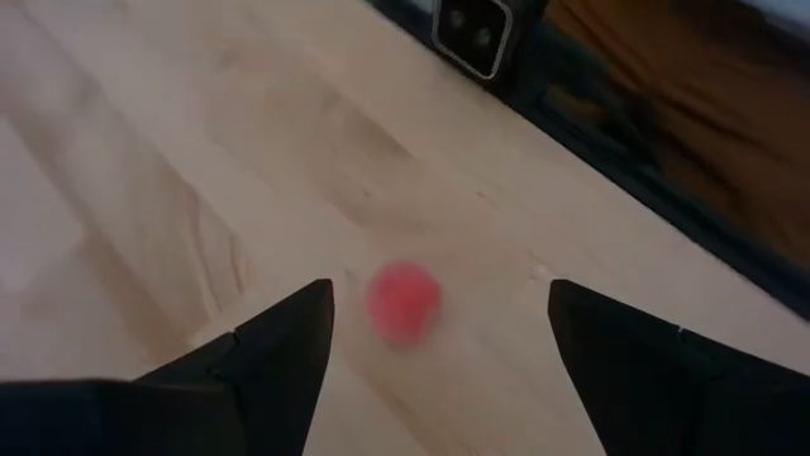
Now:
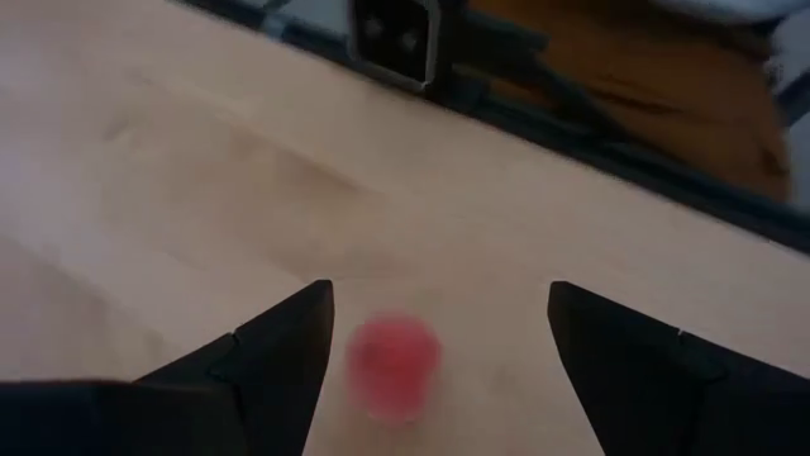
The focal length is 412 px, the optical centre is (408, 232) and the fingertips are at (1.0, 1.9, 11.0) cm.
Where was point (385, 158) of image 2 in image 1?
[437, 134]
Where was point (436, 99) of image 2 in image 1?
[494, 92]
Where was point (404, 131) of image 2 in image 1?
[460, 112]
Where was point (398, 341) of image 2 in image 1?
[409, 287]
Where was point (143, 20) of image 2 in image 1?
out of view
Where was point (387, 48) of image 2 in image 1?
[464, 39]
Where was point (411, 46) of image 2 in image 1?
[485, 41]
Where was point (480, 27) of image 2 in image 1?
[549, 41]
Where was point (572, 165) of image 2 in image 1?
[597, 176]
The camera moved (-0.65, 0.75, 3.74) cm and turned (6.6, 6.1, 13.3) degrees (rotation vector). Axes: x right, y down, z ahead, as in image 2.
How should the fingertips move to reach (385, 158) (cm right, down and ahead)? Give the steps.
Match in image 1: (437, 134)
Lens distortion: small
With the camera's turn undone = (437, 134) rotated by (-6.6, -6.1, -13.3) degrees = (376, 184)
Disparity in y = 184 - 158 = 26 px
Pixels from centre = 184 - 232 = -48 px
Depth = (focal length * move down - pixels from centre * move ahead) / disparity = (412 * 0.75 - (-48) * 3.74) / 26 = (309 - (-179.52)) / 26 = 488.52 / 26 = 18.8 cm
Right of the camera = (x - centre x) * depth / focal length = (385 - 408) * 18.8 / 412 = -1.0 cm
Down from the camera = (y - centre y) * depth / focal length = (158 - 232) * 18.8 / 412 = -3.4 cm
From the fingertips = (right, down, depth) - fingertips = (-1.0, -3.4, 18.8) - (1.0, 1.9, 11.0) = (-2.0, -5.3, 7.8) cm
Is that point where the fingertips would close? no
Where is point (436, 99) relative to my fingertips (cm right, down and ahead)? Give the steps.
Match in image 1: (494, 92)
Lens distortion: small
With the camera's turn undone = (494, 92) rotated by (-6.6, -6.1, -13.3) degrees = (420, 134)
Disparity in y = 134 - 99 = 35 px
Pixels from centre = 134 - 232 = -98 px
Depth = (focal length * move down - pixels from centre * move ahead) / disparity = (412 * 0.75 - (-98) * 3.74) / 35 = (309 - (-366.52)) / 35 = 675.52 / 35 = 19.3 cm
Right of the camera = (x - centre x) * depth / focal length = (436 - 408) * 19.3 / 412 = 1.3 cm
Down from the camera = (y - centre y) * depth / focal length = (99 - 232) * 19.3 / 412 = -6.2 cm
From the fingertips = (right, down, depth) - fingertips = (1.3, -6.2, 19.3) - (1.0, 1.9, 11.0) = (0.3, -8.1, 8.3) cm
Is that point where the fingertips would close? no
